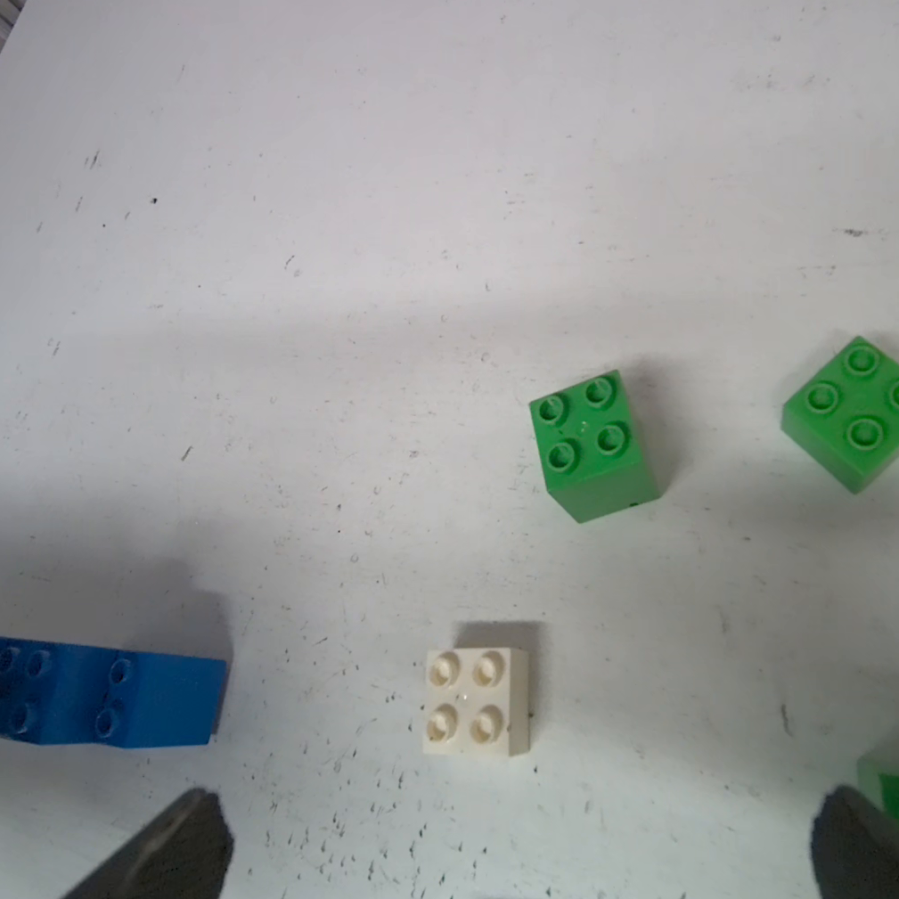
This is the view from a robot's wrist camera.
Moving leftward in the image from the white brick @ (475, 702), is the gripper heading away from or toward the blue lego assembly?
Toward
Supposing the image were spun a quarter turn twice, would the blue lego assembly lie to the left or right of the green cube @ (595, 444)?
Right
Is the right half of the image free of the green cube @ (595, 444)?
No
If the items were listed from top to bottom as they appear in the image, would the green cube @ (595, 444) come after the blue lego assembly?
No
